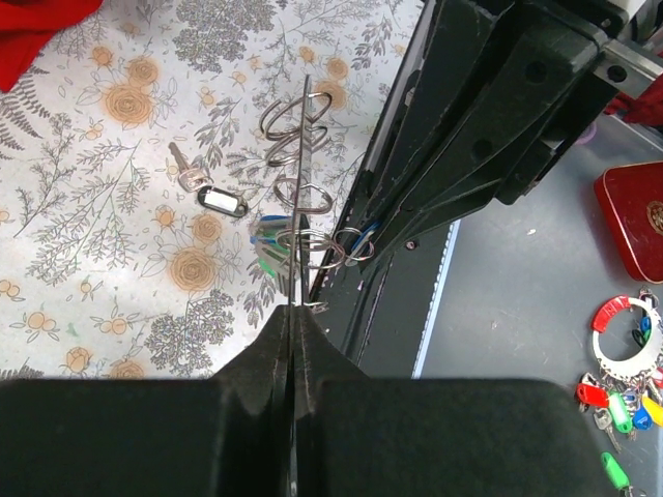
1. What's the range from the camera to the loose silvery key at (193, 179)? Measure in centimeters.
around 41.7 centimeters
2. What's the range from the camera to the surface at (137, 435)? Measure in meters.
around 0.030 meters
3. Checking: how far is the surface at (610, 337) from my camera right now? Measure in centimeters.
around 57.6 centimeters
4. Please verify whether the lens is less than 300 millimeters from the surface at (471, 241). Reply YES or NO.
NO
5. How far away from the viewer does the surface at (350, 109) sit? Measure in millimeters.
around 521 millimeters
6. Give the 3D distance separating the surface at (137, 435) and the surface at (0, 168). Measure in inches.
around 16.6 inches
